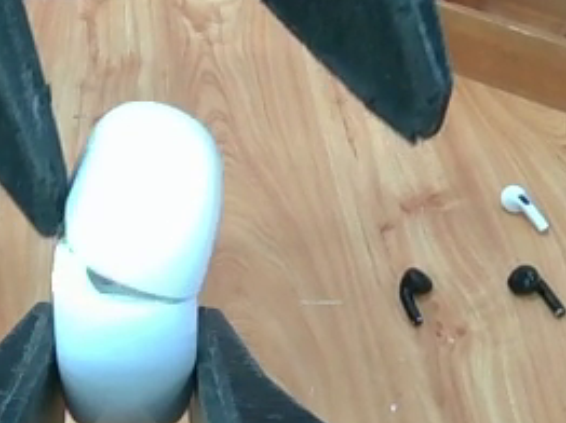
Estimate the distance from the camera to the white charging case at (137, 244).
0.111 metres
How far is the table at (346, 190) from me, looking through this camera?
0.514 metres
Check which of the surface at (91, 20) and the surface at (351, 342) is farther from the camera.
the surface at (91, 20)
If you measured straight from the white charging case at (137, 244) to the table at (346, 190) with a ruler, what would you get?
0.407 metres
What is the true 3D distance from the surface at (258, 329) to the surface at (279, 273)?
0.039 metres
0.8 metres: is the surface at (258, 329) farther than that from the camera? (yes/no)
no
